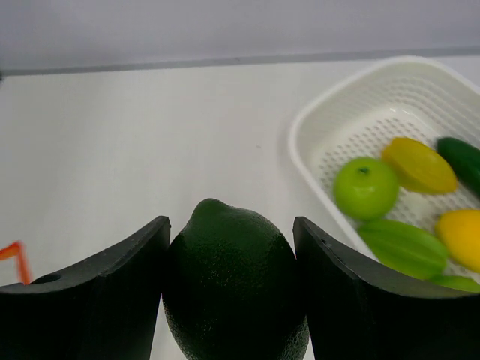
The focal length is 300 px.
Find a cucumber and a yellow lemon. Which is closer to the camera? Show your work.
Cucumber: at (462, 155), depth ≈ 37.4 cm
Yellow lemon: at (457, 228), depth ≈ 32.9 cm
Depths: 32.9 < 37.4
Closer to the camera: yellow lemon
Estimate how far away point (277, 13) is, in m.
0.486
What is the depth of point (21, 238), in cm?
50.4
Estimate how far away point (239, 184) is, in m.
0.465
